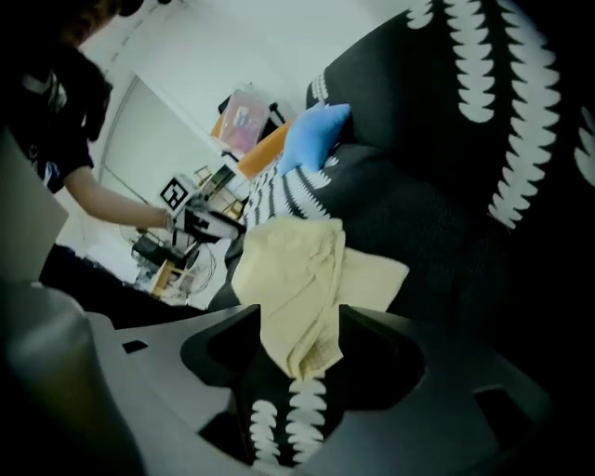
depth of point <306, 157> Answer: About 0.425 m
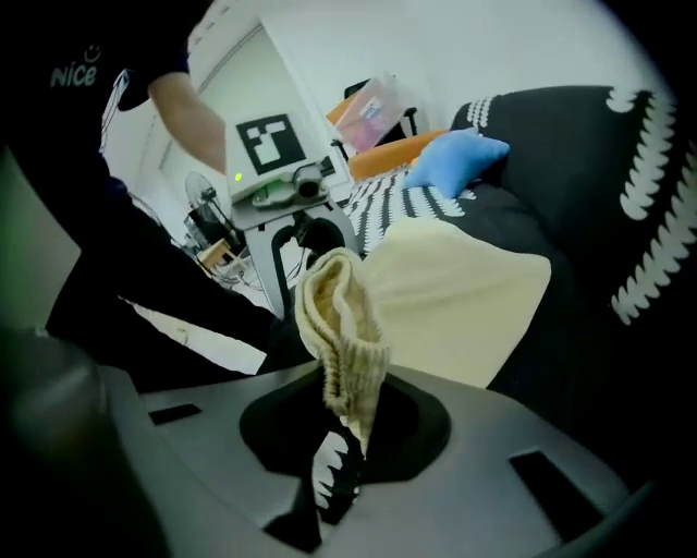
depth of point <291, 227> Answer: About 0.156 m
